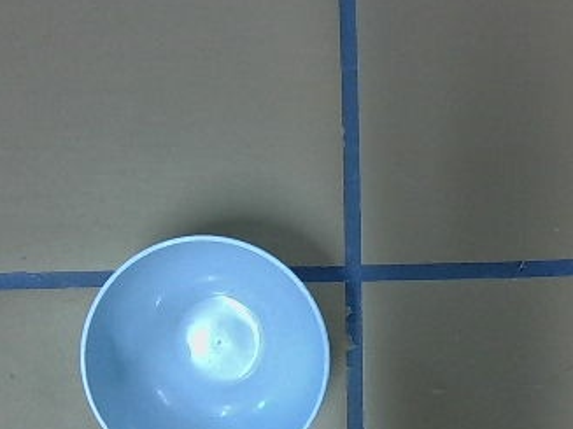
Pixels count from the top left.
| depth of point 558,368 | 47.9 cm. |
| measured depth of point 91,114 | 49.9 cm. |
| distance camera to point 412,296 | 48.6 cm. |
| point 4,182 observed depth | 50.5 cm. |
